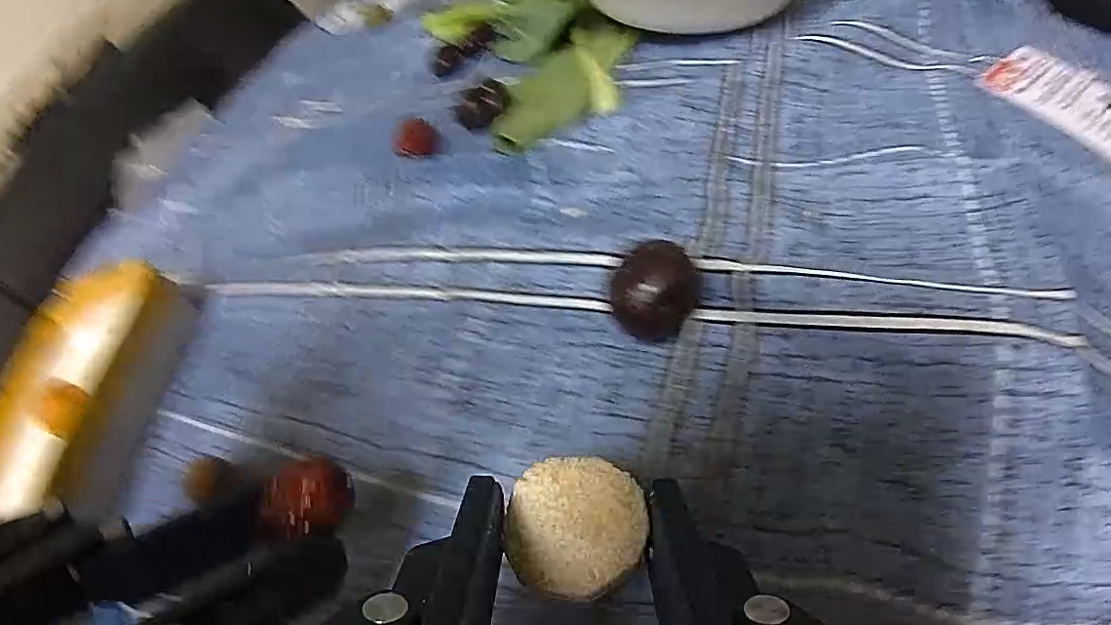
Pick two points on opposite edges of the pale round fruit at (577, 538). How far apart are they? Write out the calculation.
True size ≈ 2.9 cm
Opposite edges: (577, 456), (577, 602)
Size in pixels = 602 - 456 = 146 px
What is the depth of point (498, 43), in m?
0.324
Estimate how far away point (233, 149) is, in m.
0.388
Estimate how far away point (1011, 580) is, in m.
0.096
